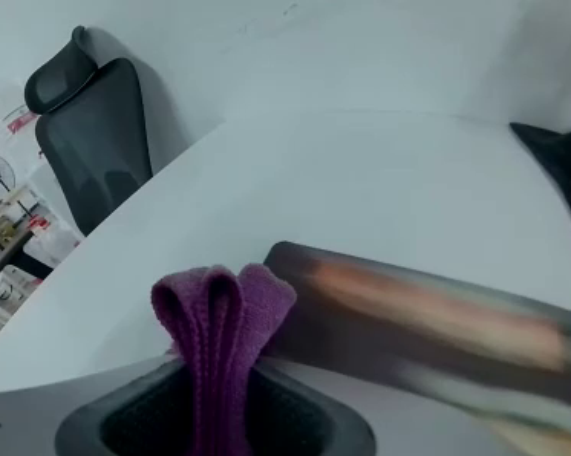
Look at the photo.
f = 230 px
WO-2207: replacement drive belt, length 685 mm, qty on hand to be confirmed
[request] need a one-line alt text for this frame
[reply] A gripper holds a folded purple cloth above a white table.
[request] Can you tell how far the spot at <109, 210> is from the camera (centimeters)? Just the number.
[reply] 62.3
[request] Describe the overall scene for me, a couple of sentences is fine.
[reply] A dark gripper at the bottom of the view is holding a folded purple cloth over a white table. A dark, flat item with a blurry picture on it lies on the table to the right. A black office chair with a headrest stands at the upper left, with some clutter behind it.
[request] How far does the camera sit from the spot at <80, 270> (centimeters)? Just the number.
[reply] 20.6
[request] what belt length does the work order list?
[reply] 685 mm
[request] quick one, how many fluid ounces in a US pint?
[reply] 16 fluid ounces
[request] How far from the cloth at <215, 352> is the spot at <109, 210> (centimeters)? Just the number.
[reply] 77.6
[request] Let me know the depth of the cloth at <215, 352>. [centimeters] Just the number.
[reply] 8.7
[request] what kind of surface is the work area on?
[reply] a plain white tabletop
